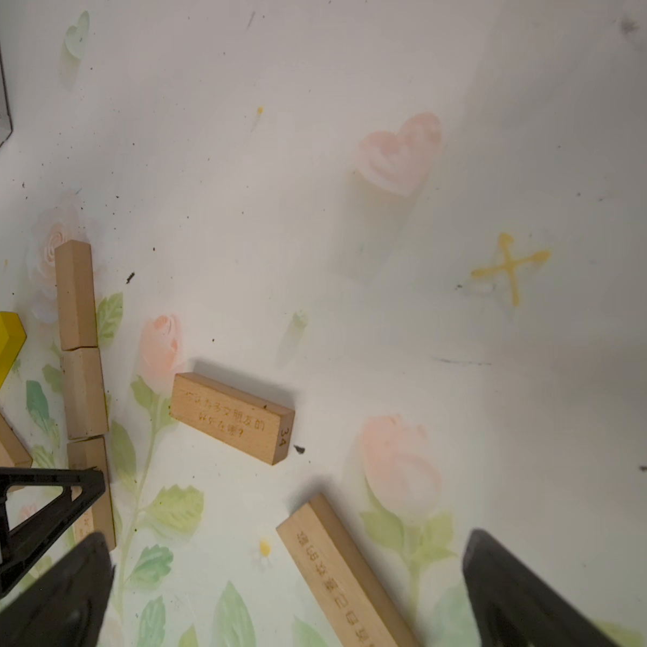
pointing at the loose block: required horizontal and vertical move
Give it in mm. No need to be exact. Digits only. Count right and down as positive. [25, 72]
Tell me the along-axis distance from the gripper's tips to the loose block. Give it in mm. No need to be exact. Digits only. 38
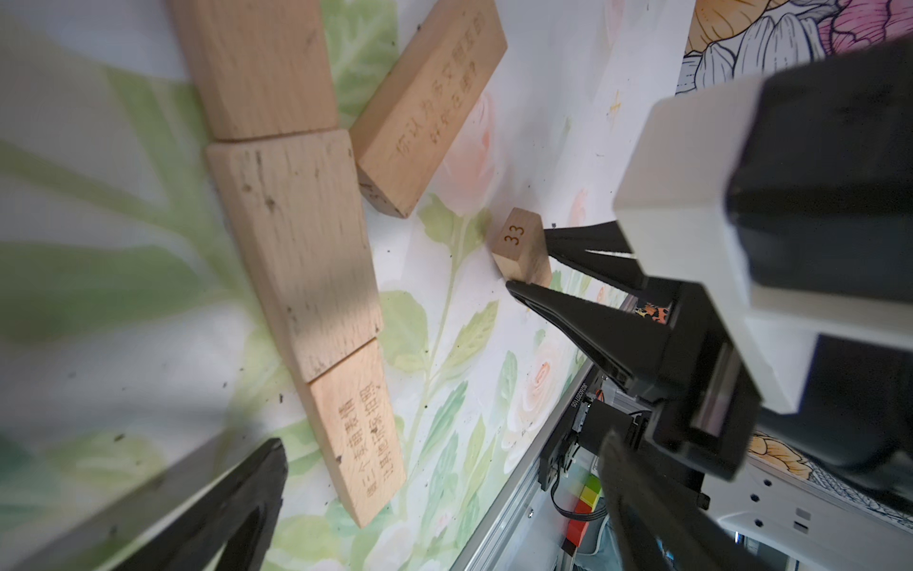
pointing at the slanted bar: required horizontal and vertical move
Give it in mm. No need to be exact. Digits only. Count right and down as positive. [-5, -89]
Tell me the along-axis distance from the gripper's tips to the slanted bar. Give it in mm. No need to be exact. Digits only. 48
